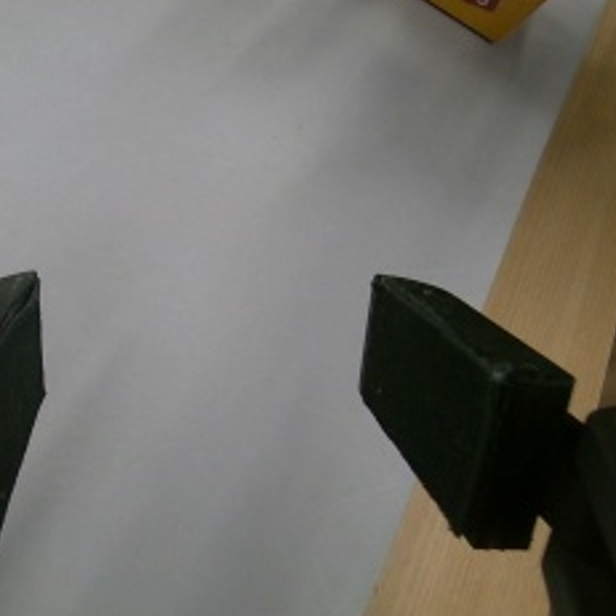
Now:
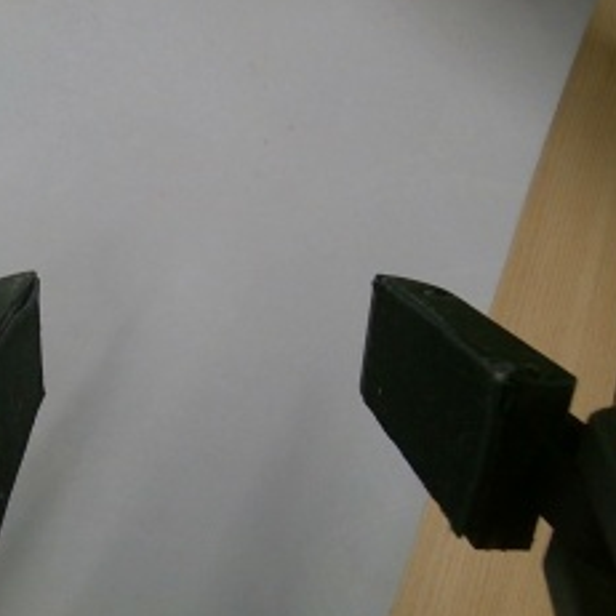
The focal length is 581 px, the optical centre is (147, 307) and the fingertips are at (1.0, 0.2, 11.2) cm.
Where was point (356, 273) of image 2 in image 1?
[355, 275]
